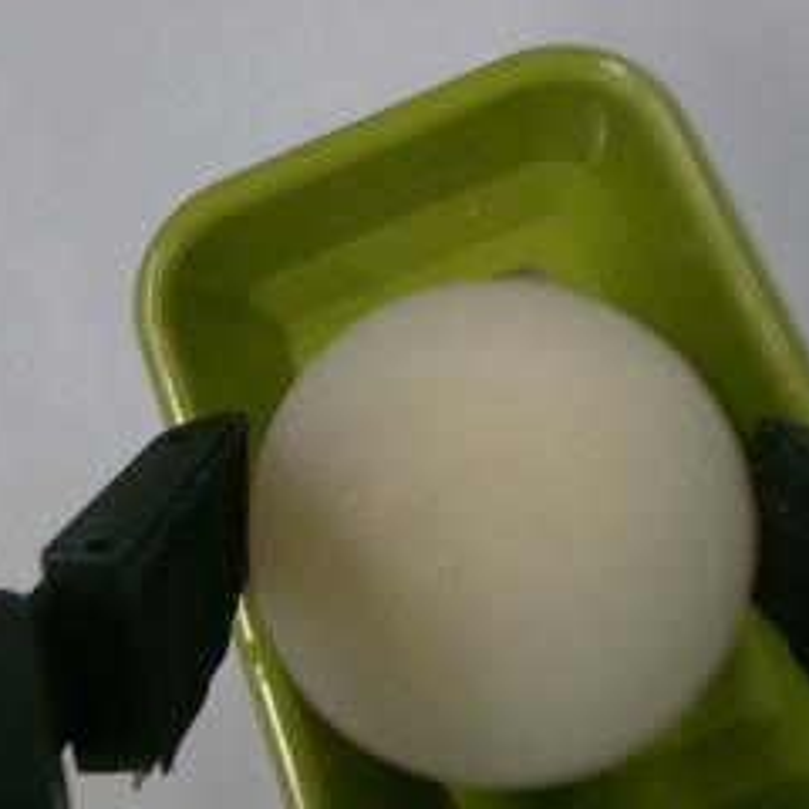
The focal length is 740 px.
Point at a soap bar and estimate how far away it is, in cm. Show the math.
Pixel: (507, 514)
Edges: (251, 532), (753, 532)
Apparent size = 753 - 251 = 502 px
Real size ~ 5.5 cm
Depth = focal length * real size / apparent size = 740 * 5.5 / 502 = 8.1 cm
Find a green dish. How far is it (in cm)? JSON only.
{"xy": [537, 170], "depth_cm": 13.2}
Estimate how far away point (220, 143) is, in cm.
16.4
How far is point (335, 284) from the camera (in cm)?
13.9
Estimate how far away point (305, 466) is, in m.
0.080
